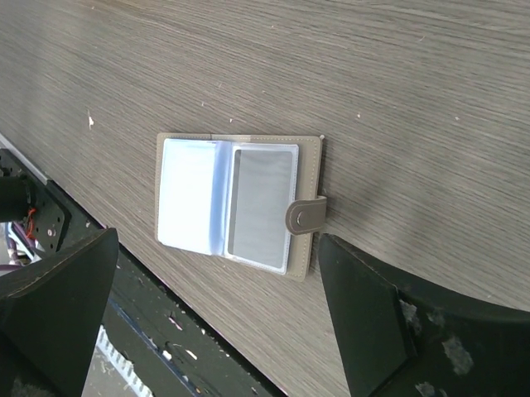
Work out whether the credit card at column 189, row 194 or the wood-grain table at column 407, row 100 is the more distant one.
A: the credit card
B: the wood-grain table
A
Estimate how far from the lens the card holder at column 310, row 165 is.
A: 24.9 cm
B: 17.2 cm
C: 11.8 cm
A
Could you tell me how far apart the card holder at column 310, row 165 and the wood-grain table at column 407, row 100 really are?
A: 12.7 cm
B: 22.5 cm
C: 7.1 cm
C
